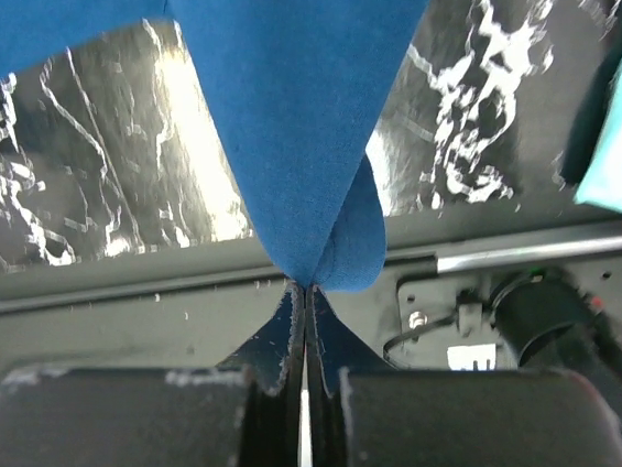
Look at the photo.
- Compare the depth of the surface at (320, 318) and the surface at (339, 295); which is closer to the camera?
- the surface at (320, 318)
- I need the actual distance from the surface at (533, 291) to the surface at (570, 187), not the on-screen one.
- 8 cm
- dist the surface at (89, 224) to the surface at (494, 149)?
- 30 cm
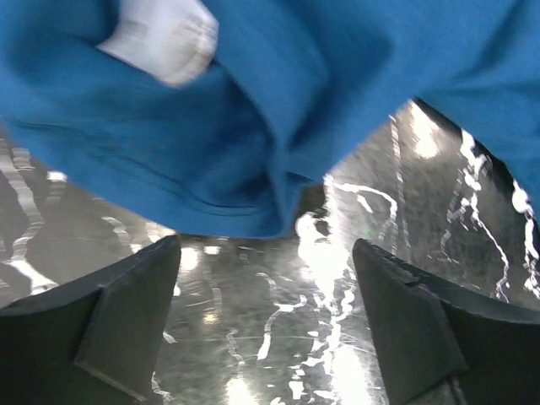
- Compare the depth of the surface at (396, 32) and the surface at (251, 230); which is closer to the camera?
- the surface at (396, 32)
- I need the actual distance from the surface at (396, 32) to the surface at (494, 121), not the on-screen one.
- 7 cm
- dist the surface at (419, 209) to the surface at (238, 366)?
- 15 cm
